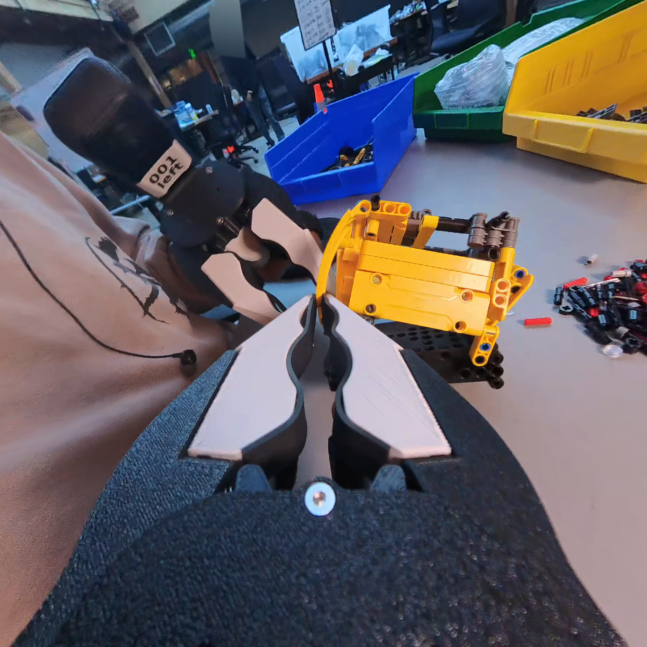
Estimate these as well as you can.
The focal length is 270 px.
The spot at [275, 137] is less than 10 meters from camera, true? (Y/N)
Y

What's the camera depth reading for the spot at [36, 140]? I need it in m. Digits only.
3.11

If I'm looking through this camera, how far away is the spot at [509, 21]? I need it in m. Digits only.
2.73

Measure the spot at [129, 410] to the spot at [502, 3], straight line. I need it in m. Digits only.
4.03

